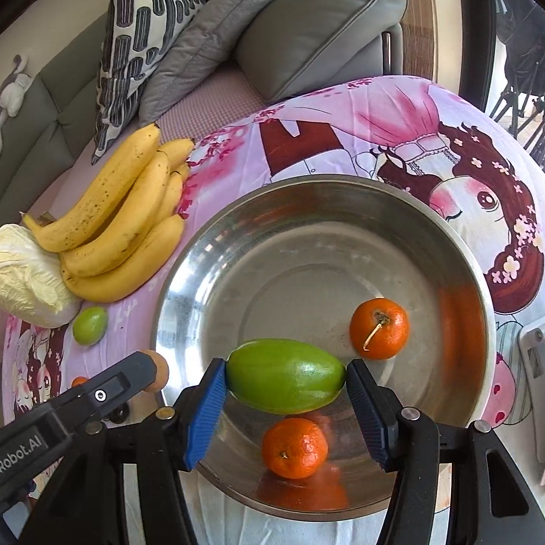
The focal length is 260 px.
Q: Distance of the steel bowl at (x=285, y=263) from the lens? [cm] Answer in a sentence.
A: Its depth is about 20.1 centimeters.
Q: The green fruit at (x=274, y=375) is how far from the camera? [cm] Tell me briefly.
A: Looks like 10.8 centimeters.
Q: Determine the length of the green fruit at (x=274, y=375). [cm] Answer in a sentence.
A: It's about 5.6 centimeters long.
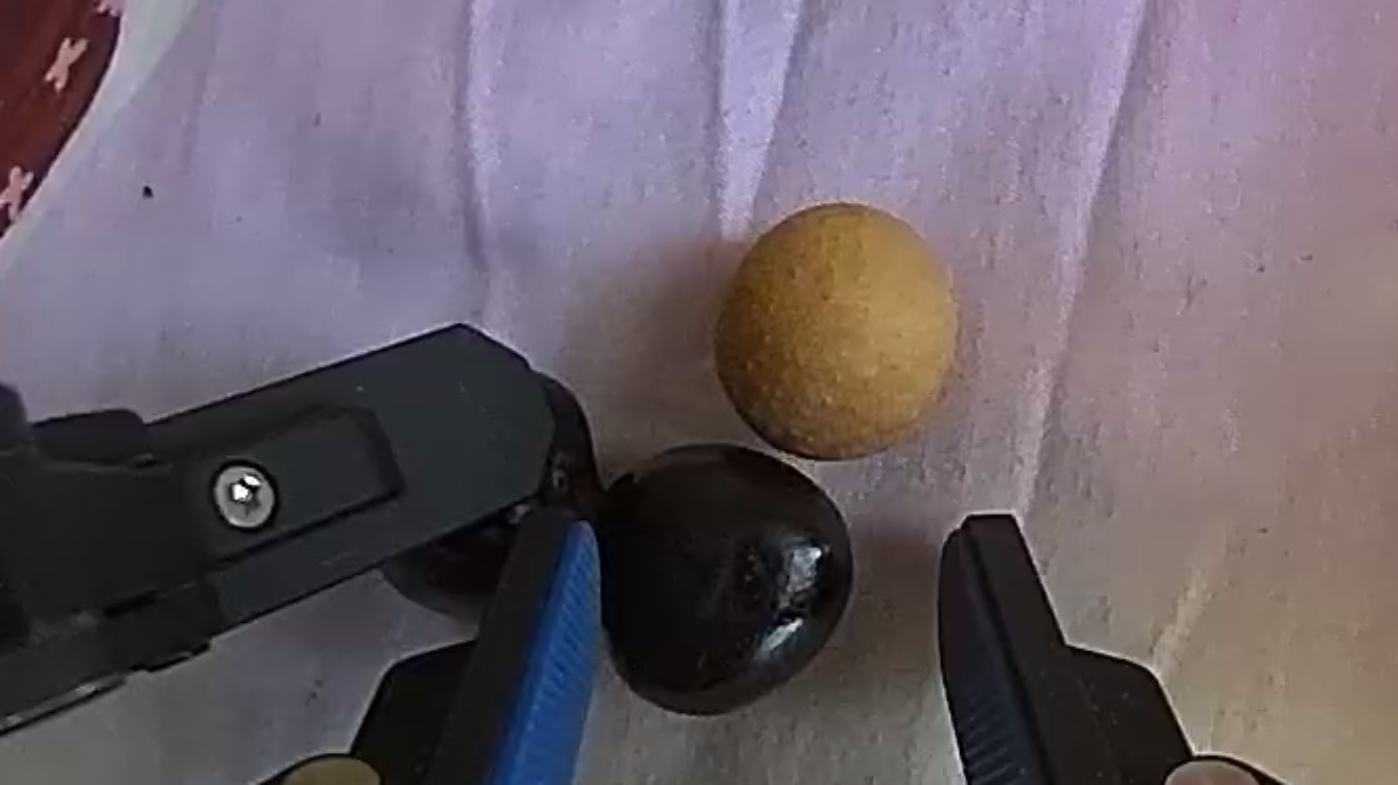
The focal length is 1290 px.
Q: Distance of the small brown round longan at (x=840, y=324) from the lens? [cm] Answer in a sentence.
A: Its depth is about 12.4 centimeters.
